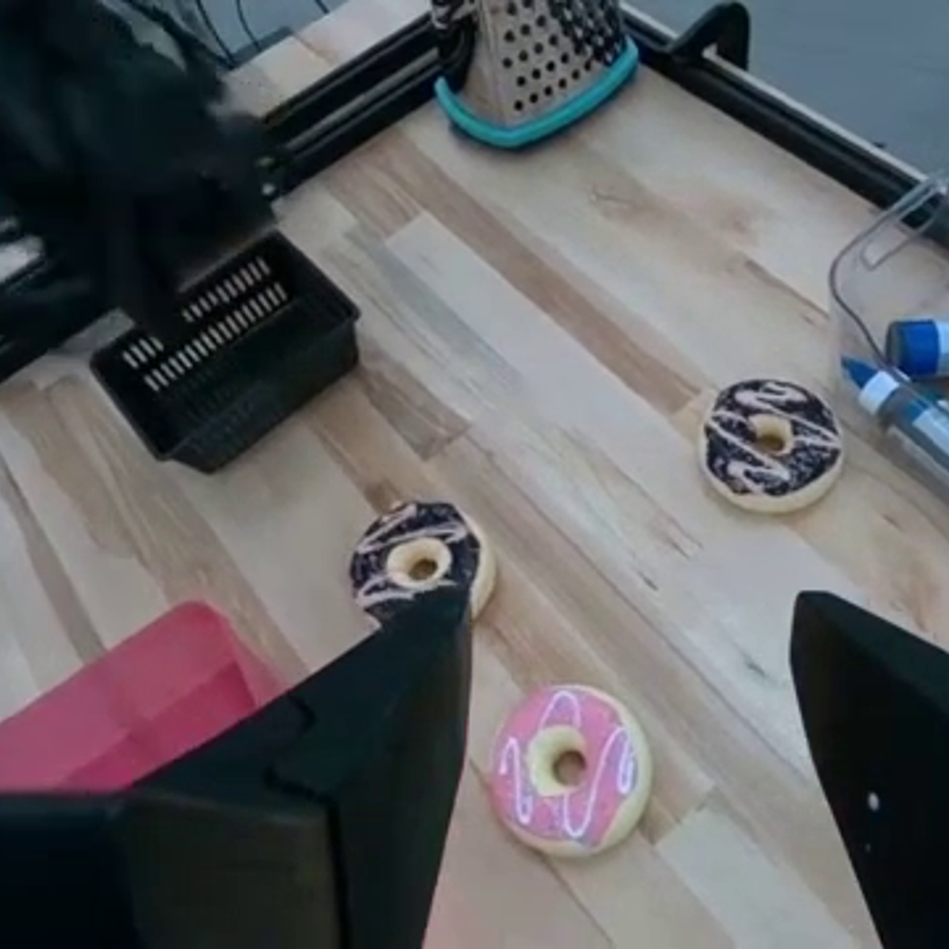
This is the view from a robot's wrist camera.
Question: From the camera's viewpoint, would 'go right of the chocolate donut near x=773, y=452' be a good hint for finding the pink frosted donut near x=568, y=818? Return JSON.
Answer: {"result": "no"}

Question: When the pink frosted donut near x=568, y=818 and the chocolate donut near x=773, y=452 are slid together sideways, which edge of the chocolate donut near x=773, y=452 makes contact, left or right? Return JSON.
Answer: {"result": "left"}

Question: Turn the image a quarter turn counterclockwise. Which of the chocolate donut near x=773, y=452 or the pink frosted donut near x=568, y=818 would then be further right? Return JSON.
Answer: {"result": "the pink frosted donut"}

